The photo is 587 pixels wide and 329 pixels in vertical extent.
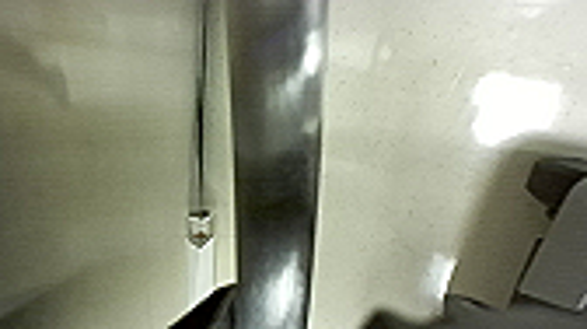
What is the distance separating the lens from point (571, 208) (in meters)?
0.428

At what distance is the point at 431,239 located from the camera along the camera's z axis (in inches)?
28.60

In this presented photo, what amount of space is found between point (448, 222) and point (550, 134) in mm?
258

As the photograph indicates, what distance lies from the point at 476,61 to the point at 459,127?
0.134 metres

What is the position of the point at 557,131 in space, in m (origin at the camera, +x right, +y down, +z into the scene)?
(0.511, -0.064, 0.609)

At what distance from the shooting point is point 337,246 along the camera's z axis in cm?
80.7

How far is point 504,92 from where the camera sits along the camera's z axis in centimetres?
62.4

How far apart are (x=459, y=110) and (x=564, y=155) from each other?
20.6cm

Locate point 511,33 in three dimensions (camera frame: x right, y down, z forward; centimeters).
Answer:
(41.6, -24.9, 59.7)

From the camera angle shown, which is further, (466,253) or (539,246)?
(466,253)

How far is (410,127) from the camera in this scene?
27.23 inches

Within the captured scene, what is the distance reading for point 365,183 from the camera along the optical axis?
2.445ft

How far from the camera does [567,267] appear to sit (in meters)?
0.429

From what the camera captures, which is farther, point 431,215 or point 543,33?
point 431,215

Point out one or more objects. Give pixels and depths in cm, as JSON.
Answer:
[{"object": "bar handle", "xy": [274, 166], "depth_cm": 22.8}]

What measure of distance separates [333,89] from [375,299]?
0.538m

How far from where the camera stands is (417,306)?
30.49 inches
